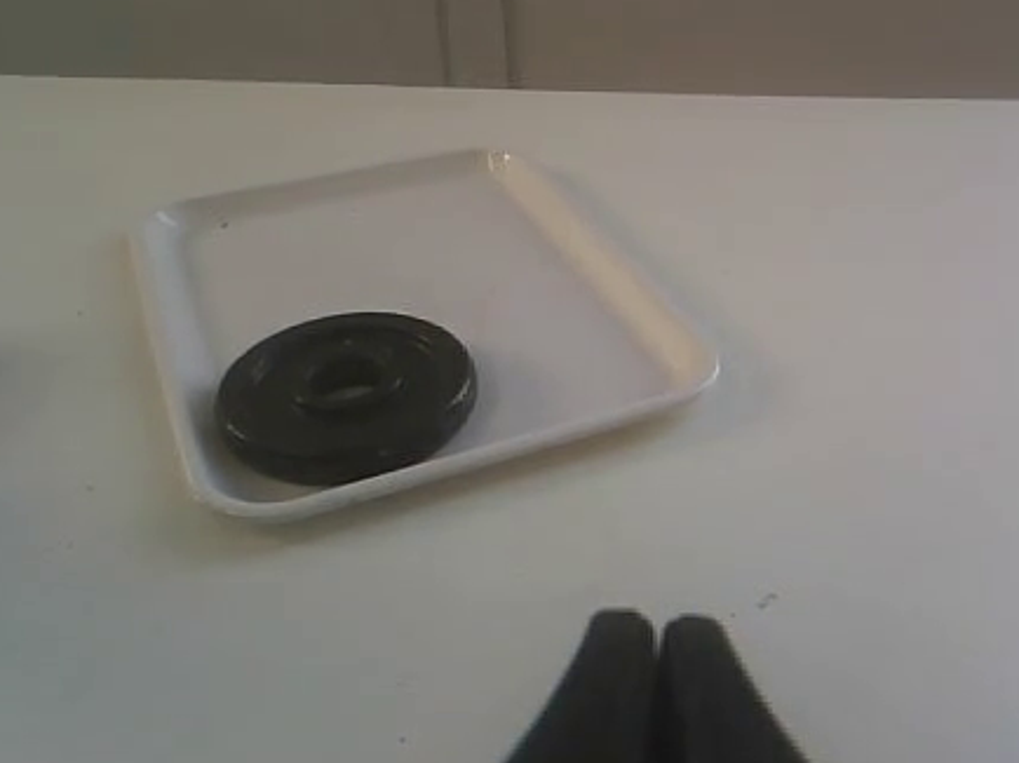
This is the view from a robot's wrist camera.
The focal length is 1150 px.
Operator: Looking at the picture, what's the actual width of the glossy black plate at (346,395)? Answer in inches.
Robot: 3.7 inches
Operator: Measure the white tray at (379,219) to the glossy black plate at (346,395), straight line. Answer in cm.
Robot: 16.9 centimetres
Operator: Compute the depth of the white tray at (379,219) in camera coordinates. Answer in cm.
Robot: 57.3 centimetres
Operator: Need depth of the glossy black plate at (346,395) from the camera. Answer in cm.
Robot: 42.9 centimetres
